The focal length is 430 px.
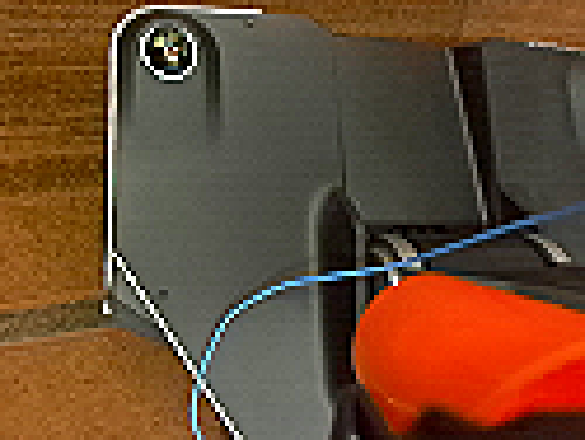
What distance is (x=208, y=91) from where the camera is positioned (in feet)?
1.397

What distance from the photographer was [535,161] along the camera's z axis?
0.512 metres

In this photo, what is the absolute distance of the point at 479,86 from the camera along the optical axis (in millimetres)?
515

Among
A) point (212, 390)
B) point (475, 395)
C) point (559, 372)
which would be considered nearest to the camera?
point (475, 395)

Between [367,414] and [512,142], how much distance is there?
49.0 cm

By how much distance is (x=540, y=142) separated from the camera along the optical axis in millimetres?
517

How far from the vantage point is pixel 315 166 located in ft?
1.431

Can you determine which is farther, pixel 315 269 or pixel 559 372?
pixel 315 269

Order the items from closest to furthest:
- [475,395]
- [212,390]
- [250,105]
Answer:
[475,395]
[212,390]
[250,105]

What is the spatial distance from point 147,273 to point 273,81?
0.756ft

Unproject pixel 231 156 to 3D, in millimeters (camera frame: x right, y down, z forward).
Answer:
(-60, -63, 422)

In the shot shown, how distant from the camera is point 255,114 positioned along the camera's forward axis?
43.4 cm

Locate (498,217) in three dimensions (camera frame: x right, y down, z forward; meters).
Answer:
(0.238, -0.003, 0.489)

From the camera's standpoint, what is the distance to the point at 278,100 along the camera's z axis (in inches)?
17.37

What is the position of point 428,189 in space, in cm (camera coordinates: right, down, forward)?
(16.0, -3.6, 50.0)

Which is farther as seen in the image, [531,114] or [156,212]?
[531,114]

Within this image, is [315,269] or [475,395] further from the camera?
[315,269]

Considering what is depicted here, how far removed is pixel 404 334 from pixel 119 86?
0.369 meters

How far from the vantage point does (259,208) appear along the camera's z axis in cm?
41.7

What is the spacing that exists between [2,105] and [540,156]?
749 millimetres

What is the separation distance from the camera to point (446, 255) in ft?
1.160

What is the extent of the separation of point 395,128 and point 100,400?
590mm

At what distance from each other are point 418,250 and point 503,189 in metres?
0.198
